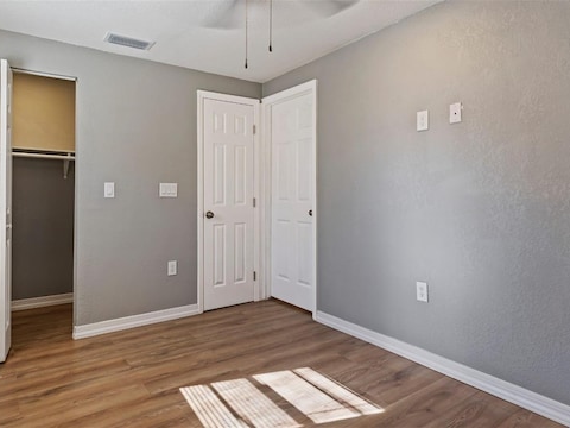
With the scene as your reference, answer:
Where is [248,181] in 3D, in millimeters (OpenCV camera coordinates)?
(-384, -339, 3800)

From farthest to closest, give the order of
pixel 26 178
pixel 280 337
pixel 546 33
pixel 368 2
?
pixel 26 178
pixel 280 337
pixel 368 2
pixel 546 33

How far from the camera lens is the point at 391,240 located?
2725 millimetres

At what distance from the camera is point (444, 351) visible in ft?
7.96

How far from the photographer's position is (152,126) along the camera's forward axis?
3.19m

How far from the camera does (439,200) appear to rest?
2445 mm

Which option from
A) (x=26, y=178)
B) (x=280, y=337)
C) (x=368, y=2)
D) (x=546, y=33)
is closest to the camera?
(x=546, y=33)

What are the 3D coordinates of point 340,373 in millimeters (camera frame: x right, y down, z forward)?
(343, 1010, 2357)

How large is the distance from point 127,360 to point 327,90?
2632 mm

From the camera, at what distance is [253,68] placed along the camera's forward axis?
346 cm

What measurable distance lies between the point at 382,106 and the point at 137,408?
2517 mm

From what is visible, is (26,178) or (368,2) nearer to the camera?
(368,2)

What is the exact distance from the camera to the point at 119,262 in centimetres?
304

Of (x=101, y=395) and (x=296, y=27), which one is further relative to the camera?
(x=296, y=27)

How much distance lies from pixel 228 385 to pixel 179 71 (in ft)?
8.84

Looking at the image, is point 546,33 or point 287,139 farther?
point 287,139

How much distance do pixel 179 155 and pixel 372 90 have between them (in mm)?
1755

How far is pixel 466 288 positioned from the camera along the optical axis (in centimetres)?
233

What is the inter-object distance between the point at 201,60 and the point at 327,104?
3.87 ft

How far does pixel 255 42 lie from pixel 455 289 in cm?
229

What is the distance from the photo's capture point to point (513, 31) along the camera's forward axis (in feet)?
6.89

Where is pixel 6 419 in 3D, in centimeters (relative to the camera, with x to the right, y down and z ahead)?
(-141, 104, 174)

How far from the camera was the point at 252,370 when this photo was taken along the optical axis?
7.75ft
